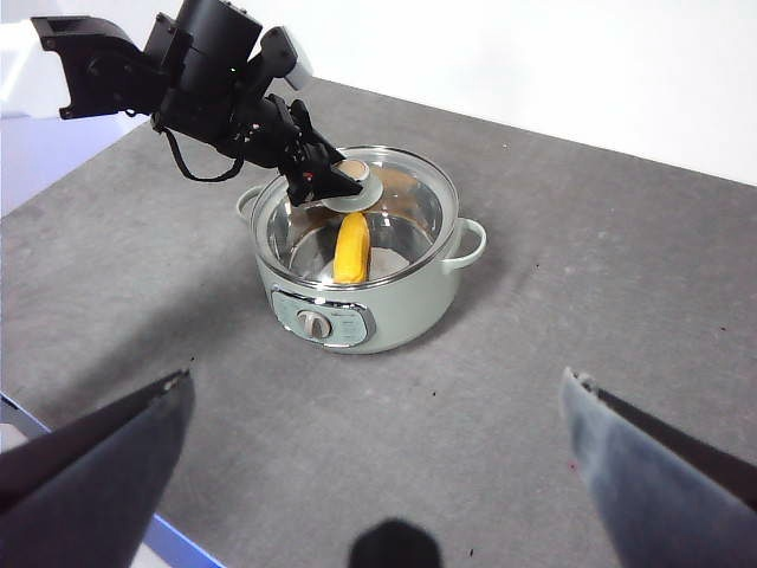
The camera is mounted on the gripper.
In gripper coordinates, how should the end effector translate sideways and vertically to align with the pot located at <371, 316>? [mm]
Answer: Shift 16 millimeters left and 160 millimeters down.
